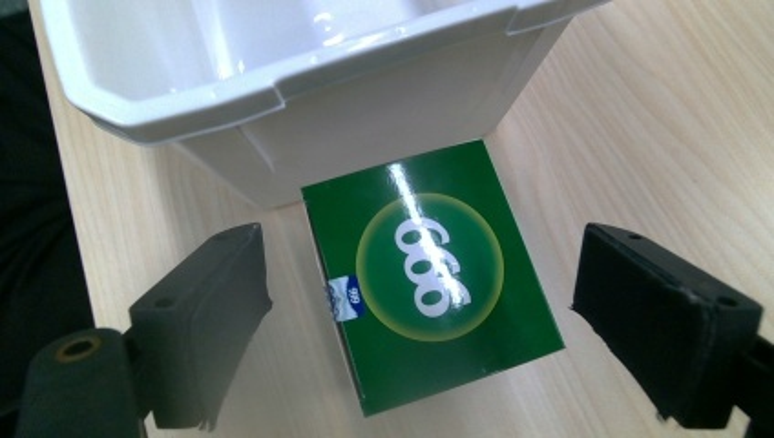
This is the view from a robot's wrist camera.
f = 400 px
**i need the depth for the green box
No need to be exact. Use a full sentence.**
The green box lies at roughly 14 centimeters from the camera.

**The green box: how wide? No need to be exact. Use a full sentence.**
The breadth of the green box is about 7 centimeters.

